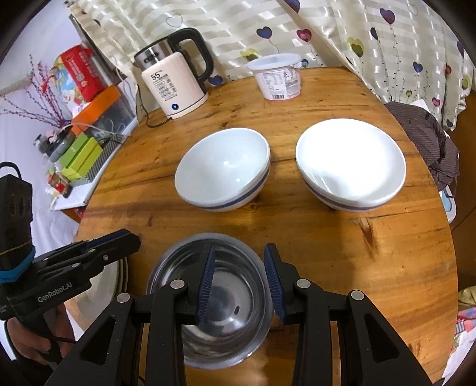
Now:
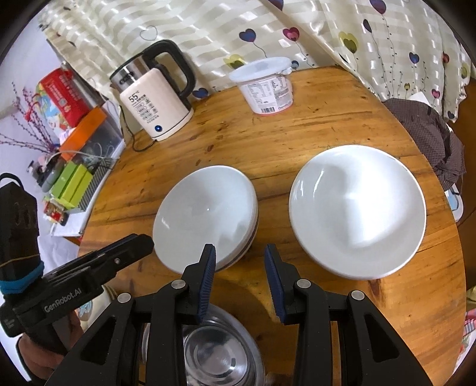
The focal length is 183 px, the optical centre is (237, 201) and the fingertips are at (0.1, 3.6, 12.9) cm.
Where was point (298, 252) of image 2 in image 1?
[299, 202]
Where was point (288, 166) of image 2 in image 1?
[293, 139]
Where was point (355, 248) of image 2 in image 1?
[349, 200]
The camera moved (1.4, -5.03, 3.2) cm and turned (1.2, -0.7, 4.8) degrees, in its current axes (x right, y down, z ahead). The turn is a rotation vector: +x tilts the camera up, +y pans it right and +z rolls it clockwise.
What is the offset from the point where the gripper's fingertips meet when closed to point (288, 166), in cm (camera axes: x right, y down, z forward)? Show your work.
Same point in image 1: (293, 139)
Lens distortion: too large to triangulate
Estimated depth ≈ 22.9 cm
Right of the camera ≈ 6.6 cm
Down from the camera ≈ -4.6 cm
Offset = (right, down, depth) - fingertips = (6.6, -4.6, 22.9) - (0.1, 3.6, 12.9) = (6.5, -8.2, 10.0) cm
If I closed now, would that point be between the fingertips? no
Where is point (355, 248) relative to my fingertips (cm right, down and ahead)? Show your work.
Same point in image 1: (349, 200)
Lens distortion: too large to triangulate
Estimated depth ≈ 12.8 cm
Right of the camera ≈ 10.0 cm
Down from the camera ≈ 3.9 cm
Offset = (right, down, depth) - fingertips = (10.0, 3.9, 12.8) - (0.1, 3.6, 12.9) = (9.9, 0.3, -0.1) cm
If I closed now, would that point be between the fingertips? no
